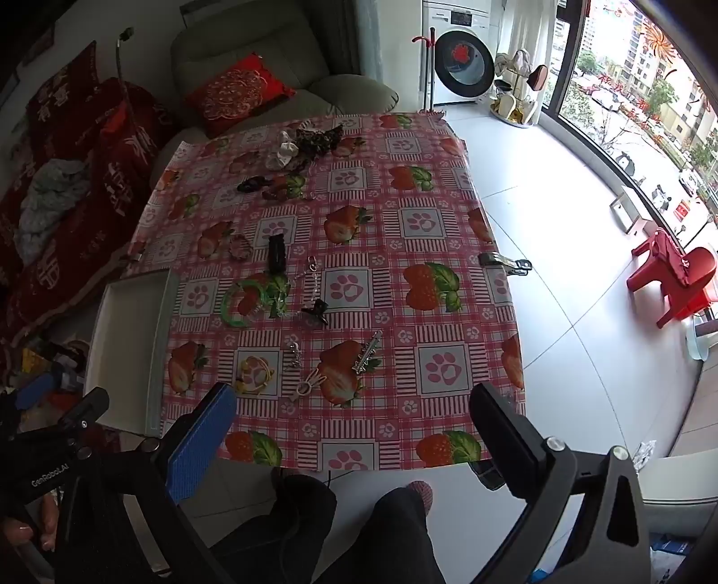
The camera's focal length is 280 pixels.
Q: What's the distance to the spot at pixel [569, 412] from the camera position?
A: Roughly 29.7 in from the viewpoint.
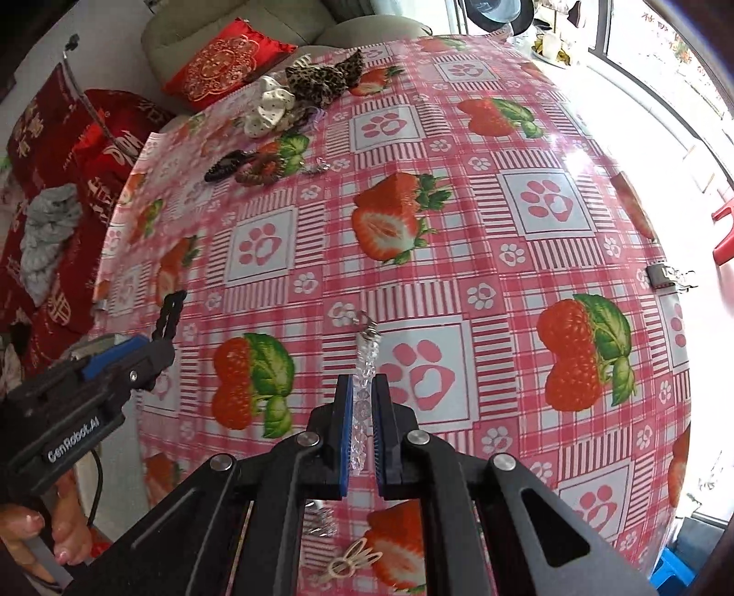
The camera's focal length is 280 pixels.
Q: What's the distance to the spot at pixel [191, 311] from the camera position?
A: Roughly 9.6 in from the viewpoint.
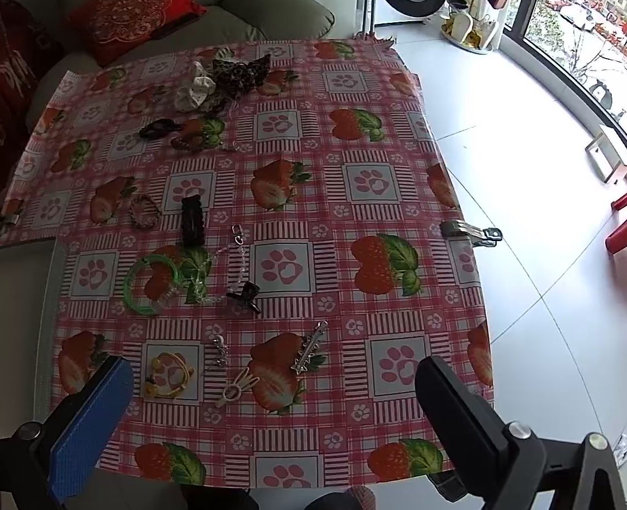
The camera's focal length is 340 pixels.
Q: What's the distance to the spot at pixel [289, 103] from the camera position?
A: Roughly 20.5 in from the viewpoint.
